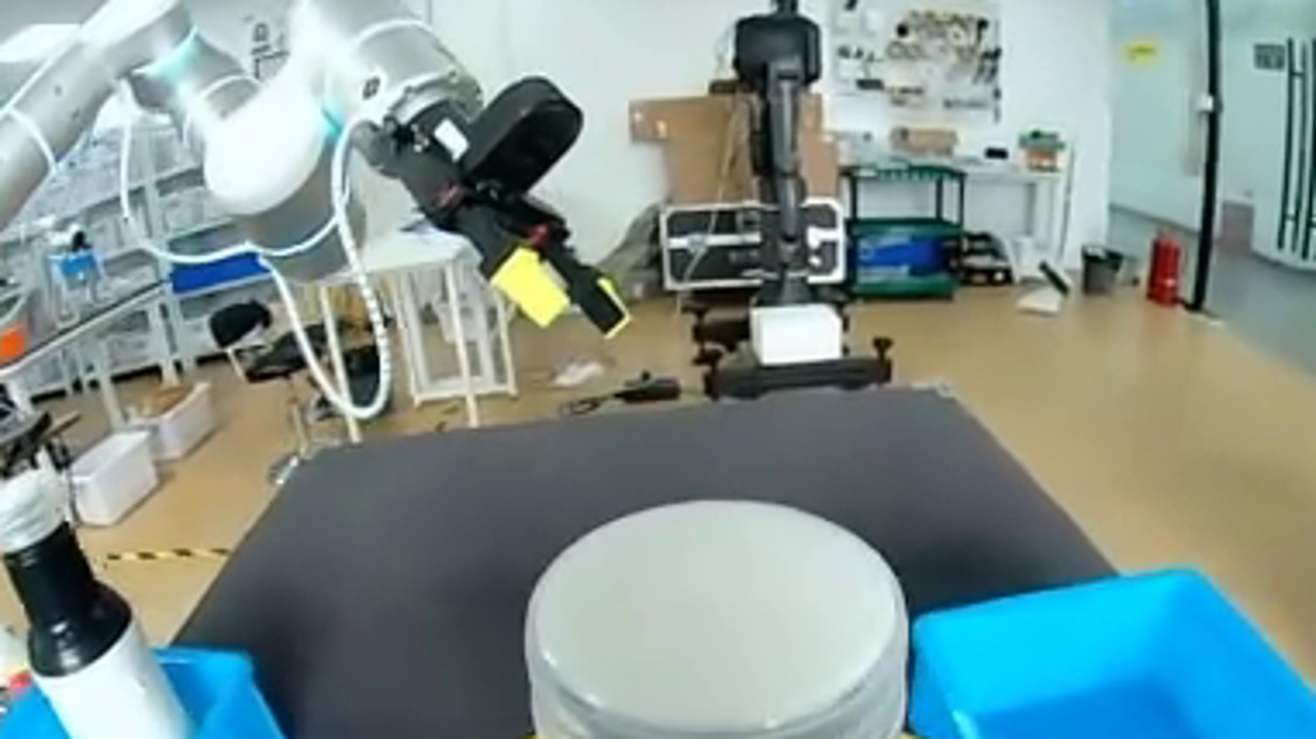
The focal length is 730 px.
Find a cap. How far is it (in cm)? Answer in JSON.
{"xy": [716, 640], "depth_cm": 8.1}
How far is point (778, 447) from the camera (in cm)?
65.4
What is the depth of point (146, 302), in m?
2.45
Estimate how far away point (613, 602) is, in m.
0.09
